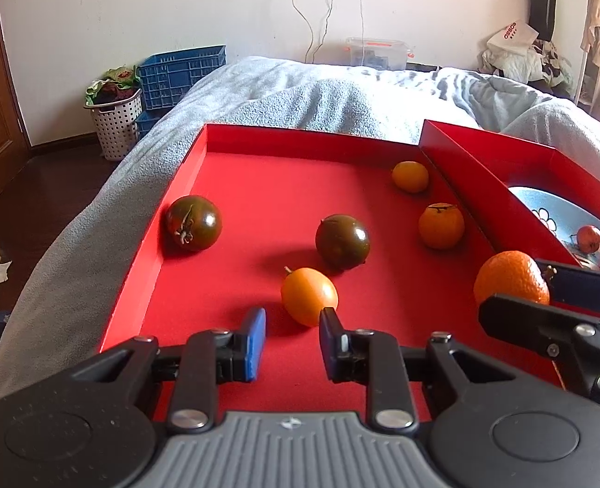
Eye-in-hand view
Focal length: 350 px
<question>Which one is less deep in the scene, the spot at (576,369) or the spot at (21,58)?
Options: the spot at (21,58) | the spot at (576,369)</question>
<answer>the spot at (576,369)</answer>
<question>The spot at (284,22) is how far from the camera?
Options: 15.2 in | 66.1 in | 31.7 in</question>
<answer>66.1 in</answer>
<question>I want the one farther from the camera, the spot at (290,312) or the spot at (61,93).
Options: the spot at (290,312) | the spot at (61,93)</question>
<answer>the spot at (61,93)</answer>
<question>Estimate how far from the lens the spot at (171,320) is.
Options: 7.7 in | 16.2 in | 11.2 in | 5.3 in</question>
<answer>7.7 in</answer>
